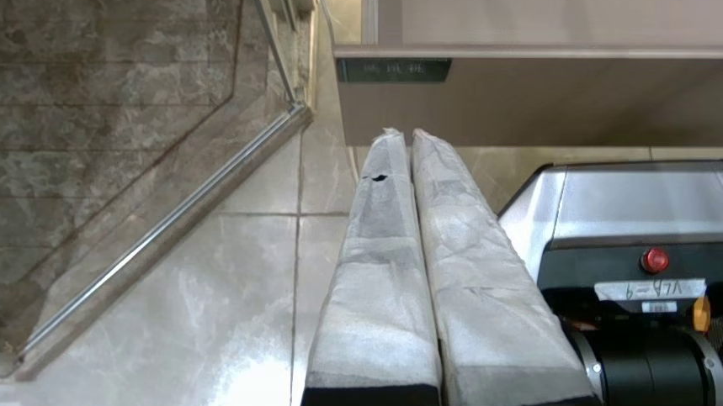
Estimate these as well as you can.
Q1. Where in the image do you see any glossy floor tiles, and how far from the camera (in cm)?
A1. column 225, row 388, 72.8 centimetres

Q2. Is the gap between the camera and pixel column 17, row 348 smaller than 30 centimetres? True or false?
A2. False.

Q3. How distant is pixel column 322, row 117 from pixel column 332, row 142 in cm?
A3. 4.3

